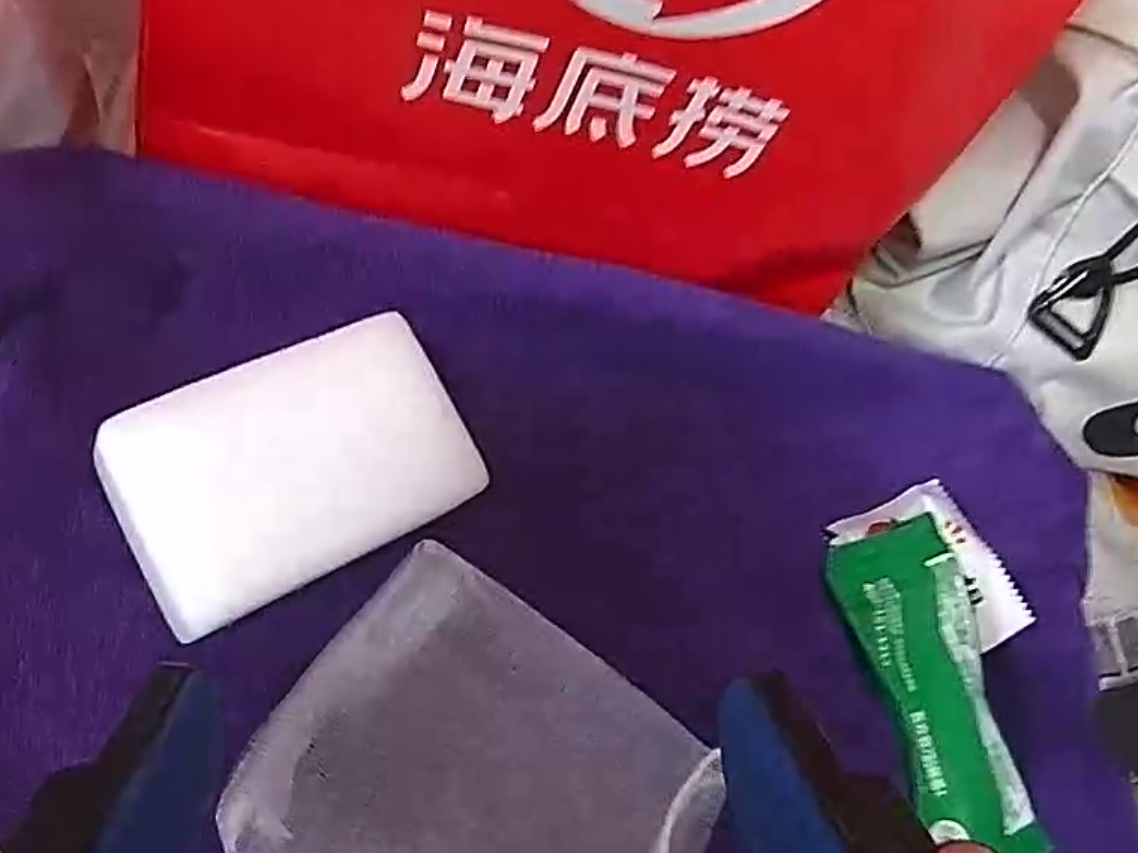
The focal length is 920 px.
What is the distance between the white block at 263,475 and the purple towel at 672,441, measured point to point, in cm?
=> 13.2
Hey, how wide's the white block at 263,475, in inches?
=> 1.9
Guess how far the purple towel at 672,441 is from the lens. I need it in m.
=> 0.274
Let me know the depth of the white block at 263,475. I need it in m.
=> 0.195
